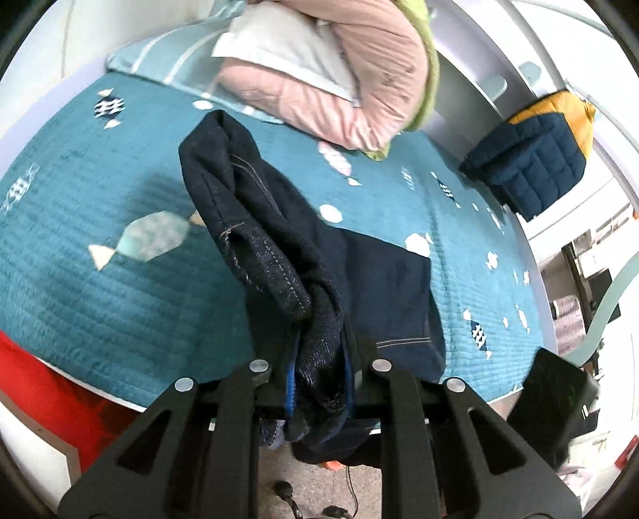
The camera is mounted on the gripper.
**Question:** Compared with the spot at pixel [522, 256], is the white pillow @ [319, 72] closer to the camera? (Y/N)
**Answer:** Y

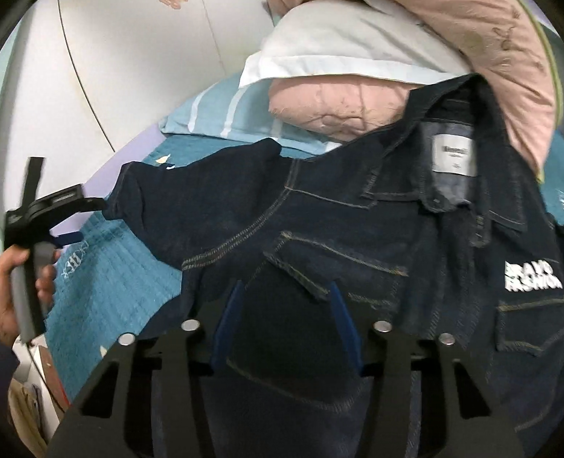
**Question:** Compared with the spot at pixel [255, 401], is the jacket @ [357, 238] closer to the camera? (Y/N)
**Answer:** N

